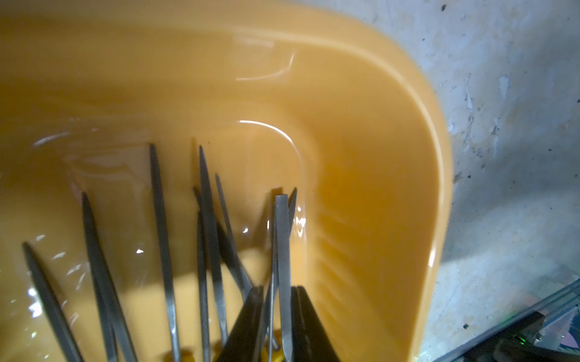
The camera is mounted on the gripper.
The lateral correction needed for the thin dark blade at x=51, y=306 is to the left.
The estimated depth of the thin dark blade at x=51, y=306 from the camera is 8.5 cm.
